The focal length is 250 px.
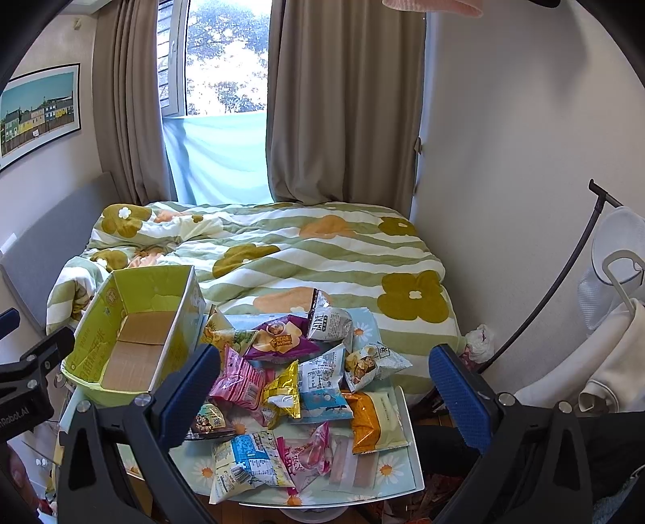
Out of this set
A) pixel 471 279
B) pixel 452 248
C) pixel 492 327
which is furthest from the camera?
pixel 452 248

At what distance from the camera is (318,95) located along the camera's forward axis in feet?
3.627

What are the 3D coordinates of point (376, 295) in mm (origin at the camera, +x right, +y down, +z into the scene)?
(192, 77, 881)

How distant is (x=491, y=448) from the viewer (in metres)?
0.045

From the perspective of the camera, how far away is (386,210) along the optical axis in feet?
4.781

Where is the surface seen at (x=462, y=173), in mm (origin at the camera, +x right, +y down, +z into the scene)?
(663, -481, 968)

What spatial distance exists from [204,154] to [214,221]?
2.244 feet

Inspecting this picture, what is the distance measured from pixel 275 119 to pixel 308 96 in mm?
227

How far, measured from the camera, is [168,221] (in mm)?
1141

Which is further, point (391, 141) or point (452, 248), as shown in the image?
point (391, 141)

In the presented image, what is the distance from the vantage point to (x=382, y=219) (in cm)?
129.8

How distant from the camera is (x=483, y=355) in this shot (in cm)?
76.8

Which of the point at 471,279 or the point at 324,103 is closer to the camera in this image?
the point at 471,279

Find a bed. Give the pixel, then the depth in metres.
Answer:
(282, 250), 0.990 metres

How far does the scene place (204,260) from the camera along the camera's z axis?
101.7cm

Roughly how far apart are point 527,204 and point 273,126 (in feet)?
4.225

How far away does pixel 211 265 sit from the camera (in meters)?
0.989

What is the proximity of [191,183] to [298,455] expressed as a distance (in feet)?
5.997
